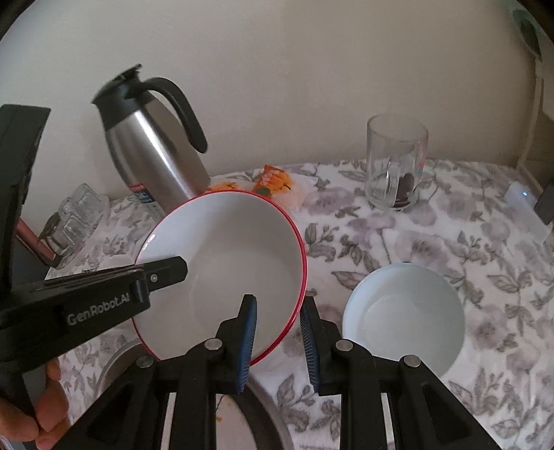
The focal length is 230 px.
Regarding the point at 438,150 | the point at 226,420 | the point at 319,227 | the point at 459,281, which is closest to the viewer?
the point at 226,420

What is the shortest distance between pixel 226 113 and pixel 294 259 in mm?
353

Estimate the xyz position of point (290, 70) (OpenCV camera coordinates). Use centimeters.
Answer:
(2.2, -25.5, 31.0)

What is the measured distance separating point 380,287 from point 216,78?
396 mm

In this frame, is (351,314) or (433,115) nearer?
(351,314)

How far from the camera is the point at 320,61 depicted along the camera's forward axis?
29.2 cm

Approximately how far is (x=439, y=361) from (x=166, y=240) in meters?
0.239

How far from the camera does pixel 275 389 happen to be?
18.0 centimetres

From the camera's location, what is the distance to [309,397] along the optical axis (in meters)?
0.169

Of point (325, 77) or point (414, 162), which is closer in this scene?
point (414, 162)

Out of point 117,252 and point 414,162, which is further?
point 117,252

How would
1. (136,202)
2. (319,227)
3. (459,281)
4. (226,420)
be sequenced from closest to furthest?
(226,420)
(459,281)
(319,227)
(136,202)

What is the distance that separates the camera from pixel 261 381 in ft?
0.617

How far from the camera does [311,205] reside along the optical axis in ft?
1.080

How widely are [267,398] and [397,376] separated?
0.114 metres

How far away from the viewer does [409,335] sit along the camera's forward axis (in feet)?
0.565

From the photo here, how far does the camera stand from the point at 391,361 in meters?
0.065

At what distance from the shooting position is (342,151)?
41.1 cm

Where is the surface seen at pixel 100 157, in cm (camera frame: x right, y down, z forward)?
(-46.5, -19.0, 45.1)

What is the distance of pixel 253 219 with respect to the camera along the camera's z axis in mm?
150

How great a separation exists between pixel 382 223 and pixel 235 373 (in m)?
0.270

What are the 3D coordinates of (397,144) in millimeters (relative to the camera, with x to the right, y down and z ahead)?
(132, -92, 216)

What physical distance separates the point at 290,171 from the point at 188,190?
0.177 metres
